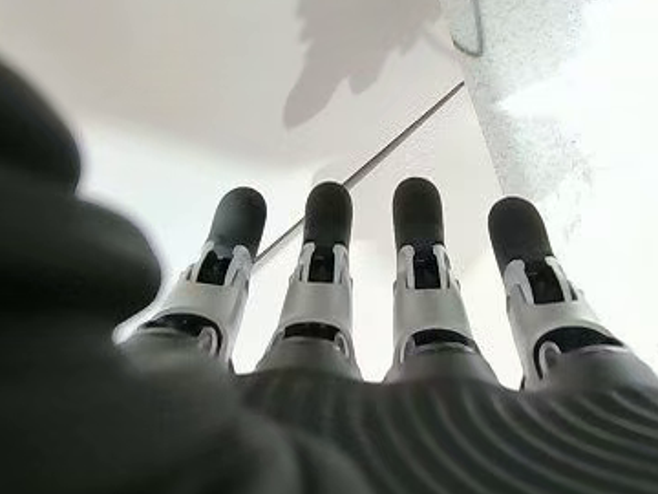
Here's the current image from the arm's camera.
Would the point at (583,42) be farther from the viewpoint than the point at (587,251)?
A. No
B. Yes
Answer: A. No
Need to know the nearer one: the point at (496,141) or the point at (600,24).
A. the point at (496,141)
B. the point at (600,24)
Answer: B. the point at (600,24)
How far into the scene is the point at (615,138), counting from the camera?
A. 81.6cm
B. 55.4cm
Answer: B. 55.4cm
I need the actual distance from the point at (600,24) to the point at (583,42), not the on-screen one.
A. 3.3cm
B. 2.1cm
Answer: B. 2.1cm
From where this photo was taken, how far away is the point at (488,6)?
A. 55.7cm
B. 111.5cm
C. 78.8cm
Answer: A. 55.7cm
